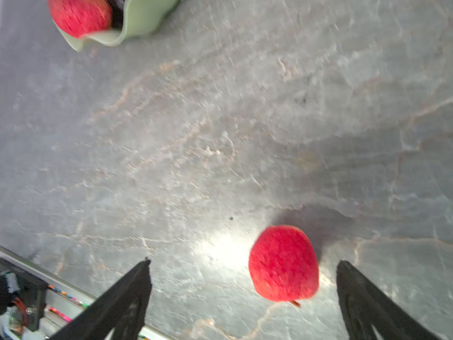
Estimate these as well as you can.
In the photo, the pale green fruit bowl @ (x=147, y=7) is found to the left of the gripper.
The camera sees the pale green fruit bowl at a depth of 0.21 m.
To point straight at the pale green fruit bowl, the robot's hand shifts in its camera picture up.
